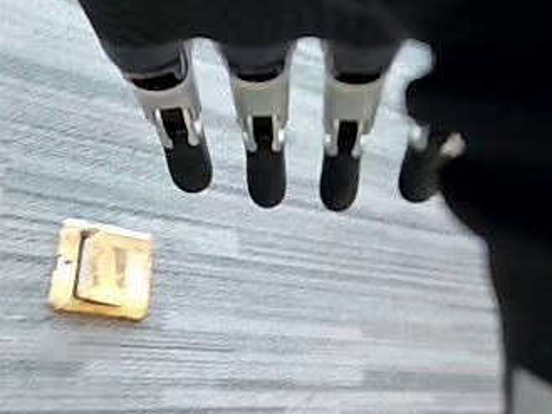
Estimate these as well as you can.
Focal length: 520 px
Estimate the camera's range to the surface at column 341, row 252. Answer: roughly 830 mm
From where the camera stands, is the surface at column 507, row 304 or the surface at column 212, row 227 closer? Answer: the surface at column 507, row 304
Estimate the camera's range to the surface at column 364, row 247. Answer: roughly 850 mm
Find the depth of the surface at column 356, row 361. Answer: roughly 776 mm
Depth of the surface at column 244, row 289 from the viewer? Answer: roughly 744 mm
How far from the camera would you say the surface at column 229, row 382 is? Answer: roughly 691 mm
